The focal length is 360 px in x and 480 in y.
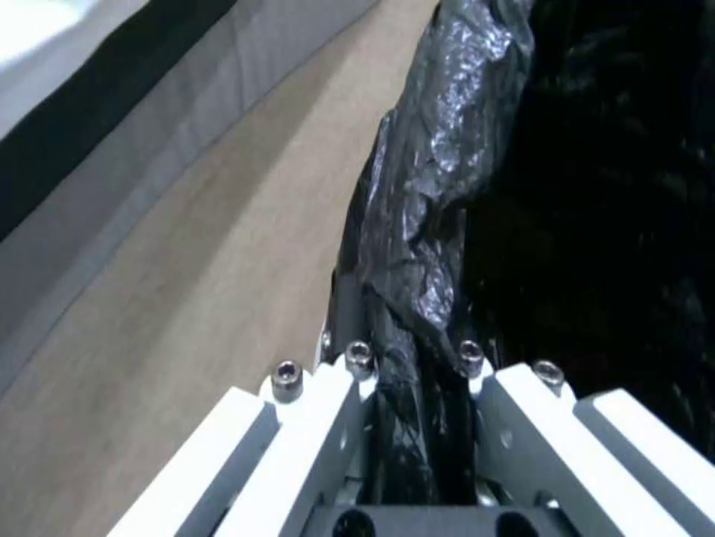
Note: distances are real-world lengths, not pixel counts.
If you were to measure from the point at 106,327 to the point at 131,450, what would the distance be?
0.421 feet

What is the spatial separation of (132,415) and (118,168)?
0.226 m

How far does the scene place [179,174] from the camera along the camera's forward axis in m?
0.546

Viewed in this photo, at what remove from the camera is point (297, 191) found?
58.0cm

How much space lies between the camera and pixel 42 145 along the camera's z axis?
29.2cm

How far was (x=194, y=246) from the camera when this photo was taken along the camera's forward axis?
0.508 metres

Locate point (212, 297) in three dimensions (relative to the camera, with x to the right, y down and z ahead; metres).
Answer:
(-0.193, 0.030, 0.479)

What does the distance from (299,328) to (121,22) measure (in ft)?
0.992

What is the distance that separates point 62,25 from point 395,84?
56.0cm

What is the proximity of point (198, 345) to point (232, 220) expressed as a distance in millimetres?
152

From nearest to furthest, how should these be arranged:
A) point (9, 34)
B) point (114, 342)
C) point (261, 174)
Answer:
point (9, 34), point (114, 342), point (261, 174)

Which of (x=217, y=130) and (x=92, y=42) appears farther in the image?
(x=217, y=130)

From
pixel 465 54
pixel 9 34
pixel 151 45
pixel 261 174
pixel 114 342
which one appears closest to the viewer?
pixel 465 54

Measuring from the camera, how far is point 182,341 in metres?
0.447

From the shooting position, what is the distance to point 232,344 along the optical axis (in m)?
0.456

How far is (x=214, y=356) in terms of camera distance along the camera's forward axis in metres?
0.445

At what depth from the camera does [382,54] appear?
76.7 centimetres

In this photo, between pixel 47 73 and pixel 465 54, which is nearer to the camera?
pixel 465 54

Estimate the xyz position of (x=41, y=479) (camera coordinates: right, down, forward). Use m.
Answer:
(-0.326, 0.163, 0.368)

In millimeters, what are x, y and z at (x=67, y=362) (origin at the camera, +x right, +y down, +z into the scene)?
(-344, 84, 423)

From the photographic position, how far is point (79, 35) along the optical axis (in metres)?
0.276

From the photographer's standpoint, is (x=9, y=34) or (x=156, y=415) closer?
(x=9, y=34)

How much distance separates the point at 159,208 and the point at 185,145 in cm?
7.9
